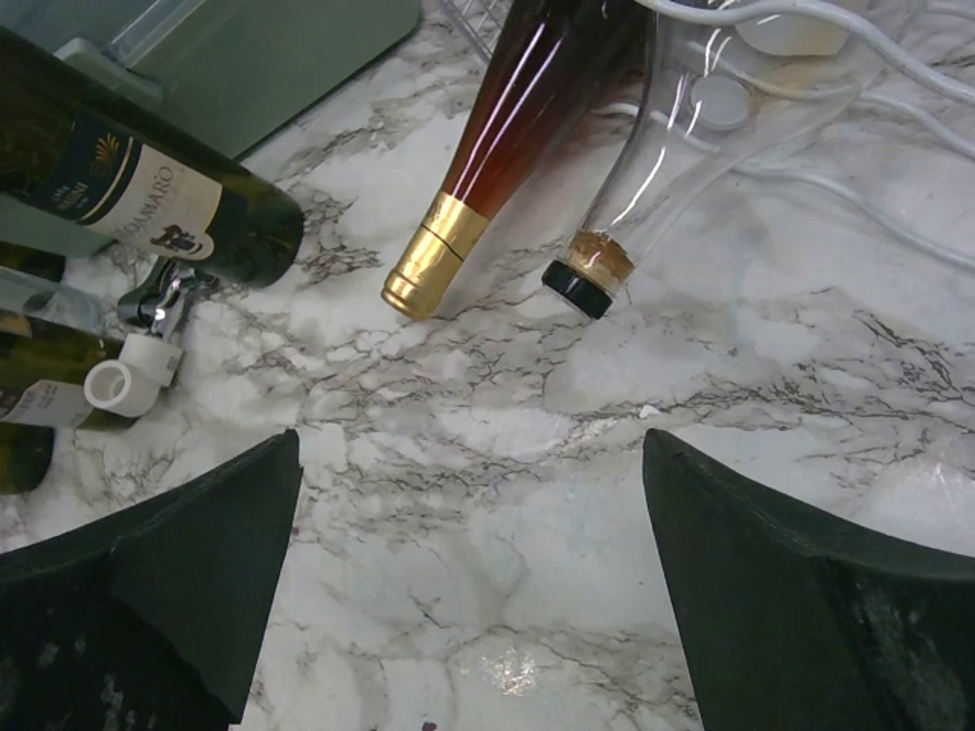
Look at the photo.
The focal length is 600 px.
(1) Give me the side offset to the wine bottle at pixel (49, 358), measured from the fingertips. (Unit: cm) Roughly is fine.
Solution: Left 29 cm.
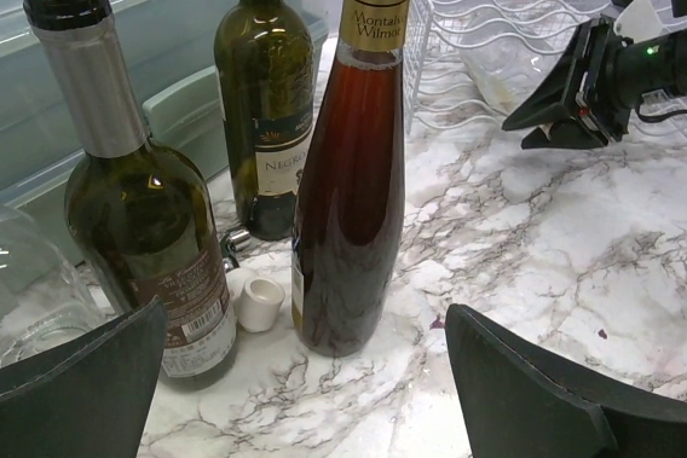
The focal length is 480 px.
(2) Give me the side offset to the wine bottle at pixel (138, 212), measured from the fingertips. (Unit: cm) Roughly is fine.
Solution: Left 9 cm.
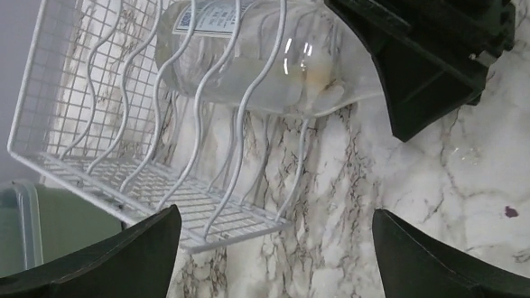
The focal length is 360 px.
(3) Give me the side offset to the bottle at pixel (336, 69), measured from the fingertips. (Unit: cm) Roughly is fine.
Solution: Right 5 cm.
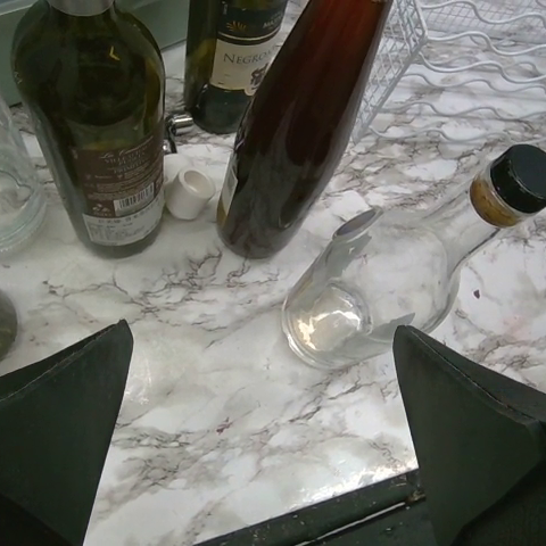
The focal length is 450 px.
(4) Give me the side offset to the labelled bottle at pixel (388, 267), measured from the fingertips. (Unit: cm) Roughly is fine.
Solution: Right 7 cm.
